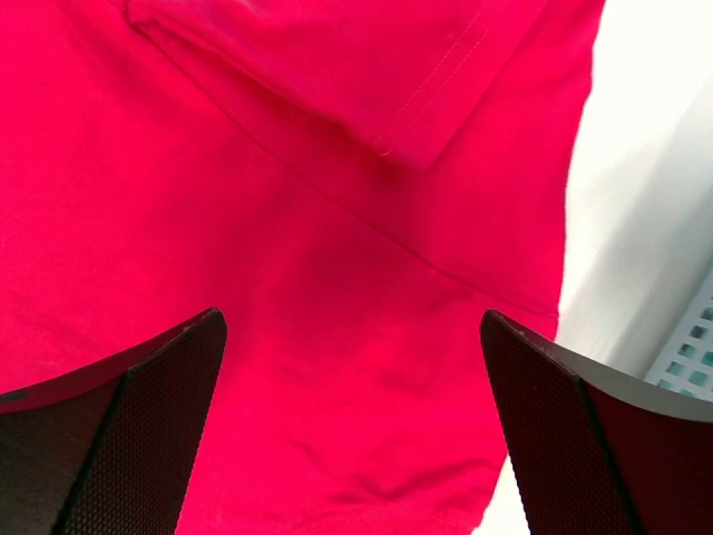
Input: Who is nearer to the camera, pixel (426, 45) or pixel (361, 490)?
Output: Pixel (426, 45).
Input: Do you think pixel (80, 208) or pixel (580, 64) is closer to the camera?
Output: Pixel (80, 208).
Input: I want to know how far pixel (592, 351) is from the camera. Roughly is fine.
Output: About 23 cm.
